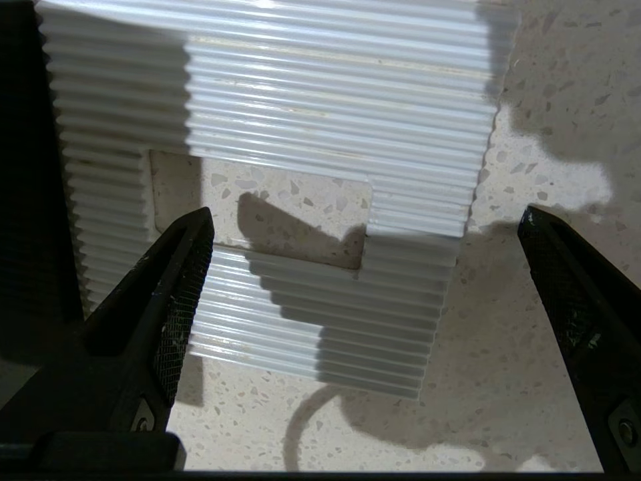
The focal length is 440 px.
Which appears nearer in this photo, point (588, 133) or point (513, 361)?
point (588, 133)

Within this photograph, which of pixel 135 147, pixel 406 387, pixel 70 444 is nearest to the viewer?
pixel 70 444

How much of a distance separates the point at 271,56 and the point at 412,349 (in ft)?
0.334

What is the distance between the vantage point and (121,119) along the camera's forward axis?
0.132m

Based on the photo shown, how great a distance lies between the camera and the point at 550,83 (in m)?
0.107

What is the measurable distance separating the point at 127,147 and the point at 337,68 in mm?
69

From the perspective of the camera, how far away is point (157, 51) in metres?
0.121

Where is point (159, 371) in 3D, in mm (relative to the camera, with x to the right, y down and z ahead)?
(-31, 25, 84)

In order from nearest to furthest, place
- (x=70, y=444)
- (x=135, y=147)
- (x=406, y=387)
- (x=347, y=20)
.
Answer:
1. (x=70, y=444)
2. (x=347, y=20)
3. (x=135, y=147)
4. (x=406, y=387)

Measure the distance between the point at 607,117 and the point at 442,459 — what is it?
0.443 feet

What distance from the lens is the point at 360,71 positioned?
0.114 meters

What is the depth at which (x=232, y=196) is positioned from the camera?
13.8cm

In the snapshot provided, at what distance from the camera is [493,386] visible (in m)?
0.150

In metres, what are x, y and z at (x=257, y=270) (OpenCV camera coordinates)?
(-0.021, 0.010, 0.148)

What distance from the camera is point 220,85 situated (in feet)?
0.403

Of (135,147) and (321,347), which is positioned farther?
(321,347)

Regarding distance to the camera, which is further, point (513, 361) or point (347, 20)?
point (513, 361)

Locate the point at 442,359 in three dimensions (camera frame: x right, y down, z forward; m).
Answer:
(0.042, 0.041, 0.149)

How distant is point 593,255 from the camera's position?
0.097 metres

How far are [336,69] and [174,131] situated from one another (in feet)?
0.169

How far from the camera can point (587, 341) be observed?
0.088 meters

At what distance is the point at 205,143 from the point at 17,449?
91 millimetres

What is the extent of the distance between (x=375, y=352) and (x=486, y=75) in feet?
0.309
